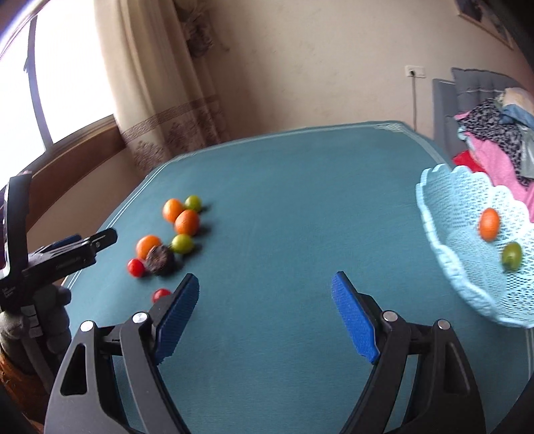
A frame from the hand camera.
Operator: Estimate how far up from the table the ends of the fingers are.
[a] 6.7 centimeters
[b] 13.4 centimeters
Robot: [a] 6.7 centimeters
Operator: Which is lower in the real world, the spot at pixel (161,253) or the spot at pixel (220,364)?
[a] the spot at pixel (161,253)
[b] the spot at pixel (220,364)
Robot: [b] the spot at pixel (220,364)
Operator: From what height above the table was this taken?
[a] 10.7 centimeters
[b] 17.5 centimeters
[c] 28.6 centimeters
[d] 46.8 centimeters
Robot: [b] 17.5 centimeters
